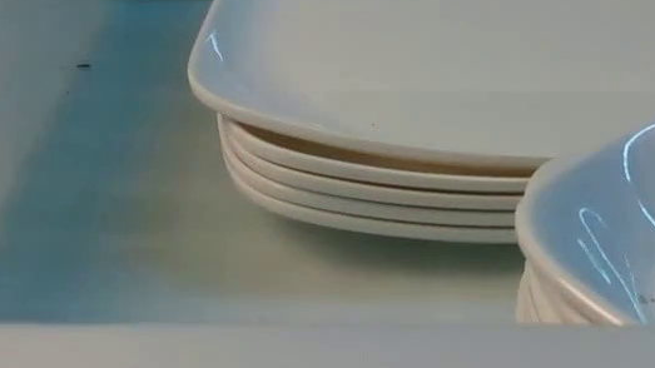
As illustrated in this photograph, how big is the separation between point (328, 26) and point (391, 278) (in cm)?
13.5

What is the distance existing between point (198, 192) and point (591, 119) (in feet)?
0.501

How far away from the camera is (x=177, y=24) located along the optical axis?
0.589 meters

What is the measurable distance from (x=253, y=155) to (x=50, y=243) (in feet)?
0.273

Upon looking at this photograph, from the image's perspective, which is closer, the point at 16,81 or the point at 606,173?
the point at 606,173

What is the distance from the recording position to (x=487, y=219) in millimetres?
380

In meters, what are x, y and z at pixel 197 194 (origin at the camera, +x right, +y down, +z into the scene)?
(-0.049, 0.004, 0.445)

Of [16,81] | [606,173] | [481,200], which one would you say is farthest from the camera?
[16,81]

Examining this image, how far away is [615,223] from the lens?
285 mm

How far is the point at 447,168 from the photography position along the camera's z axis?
37.6 centimetres

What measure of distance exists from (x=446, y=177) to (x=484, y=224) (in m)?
0.023

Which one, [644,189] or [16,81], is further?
[16,81]

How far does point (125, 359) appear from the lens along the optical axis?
0.446 feet

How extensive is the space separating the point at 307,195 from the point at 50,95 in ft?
0.530

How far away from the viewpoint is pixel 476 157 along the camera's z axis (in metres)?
0.369

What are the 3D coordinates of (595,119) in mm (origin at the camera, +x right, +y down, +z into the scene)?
(100, -25, 418)

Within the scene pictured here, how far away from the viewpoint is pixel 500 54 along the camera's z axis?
46.7cm

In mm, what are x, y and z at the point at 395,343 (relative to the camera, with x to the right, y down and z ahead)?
(8, 19, 134)

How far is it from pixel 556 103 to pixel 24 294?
8.00 inches

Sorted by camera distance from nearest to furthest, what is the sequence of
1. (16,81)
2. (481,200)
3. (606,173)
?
(606,173), (481,200), (16,81)

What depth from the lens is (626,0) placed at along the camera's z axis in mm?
502

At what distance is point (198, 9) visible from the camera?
606 millimetres
